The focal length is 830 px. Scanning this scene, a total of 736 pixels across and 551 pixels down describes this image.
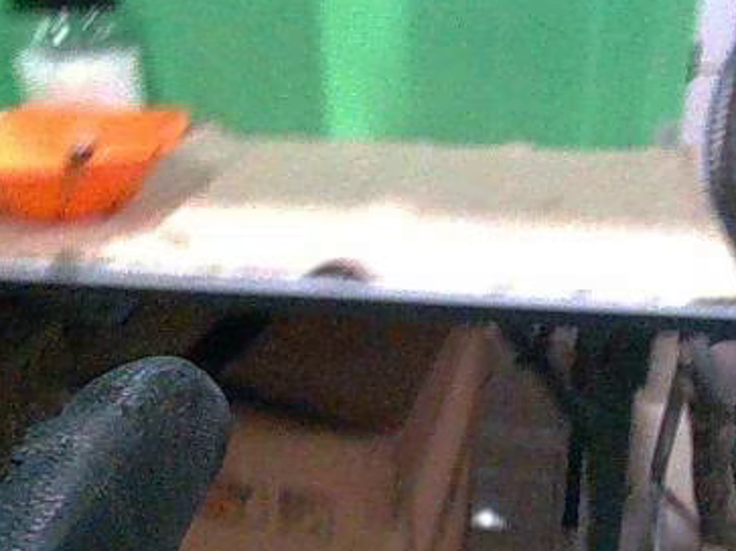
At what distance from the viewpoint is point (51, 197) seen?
597 mm

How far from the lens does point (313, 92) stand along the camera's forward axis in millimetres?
800

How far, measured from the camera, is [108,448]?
75 millimetres

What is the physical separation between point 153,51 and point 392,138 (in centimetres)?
24.6

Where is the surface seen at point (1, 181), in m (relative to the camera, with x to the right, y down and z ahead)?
(-0.249, -0.063, 0.581)

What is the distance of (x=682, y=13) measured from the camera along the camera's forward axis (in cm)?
69.6

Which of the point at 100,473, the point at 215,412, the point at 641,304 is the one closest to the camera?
the point at 100,473

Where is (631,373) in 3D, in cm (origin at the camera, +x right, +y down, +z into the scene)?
(17.2, 6.5, 53.0)

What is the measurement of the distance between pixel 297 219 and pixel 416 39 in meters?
0.245

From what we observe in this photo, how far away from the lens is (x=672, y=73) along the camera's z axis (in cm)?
71.5

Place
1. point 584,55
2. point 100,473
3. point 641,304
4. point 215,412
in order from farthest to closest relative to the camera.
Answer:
point 584,55 → point 641,304 → point 215,412 → point 100,473

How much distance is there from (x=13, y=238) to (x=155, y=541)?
1.856ft

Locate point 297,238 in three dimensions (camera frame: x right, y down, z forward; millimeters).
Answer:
(-48, -24, 576)

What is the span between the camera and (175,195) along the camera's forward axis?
0.670m

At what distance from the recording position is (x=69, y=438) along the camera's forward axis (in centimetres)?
7.6

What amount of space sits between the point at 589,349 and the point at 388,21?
37.3cm

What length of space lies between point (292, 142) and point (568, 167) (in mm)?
262

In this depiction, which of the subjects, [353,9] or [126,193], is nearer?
[126,193]

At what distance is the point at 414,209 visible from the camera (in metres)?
0.621

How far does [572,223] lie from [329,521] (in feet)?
1.119

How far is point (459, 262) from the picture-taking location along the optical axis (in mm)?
530

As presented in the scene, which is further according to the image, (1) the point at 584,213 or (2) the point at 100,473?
(1) the point at 584,213
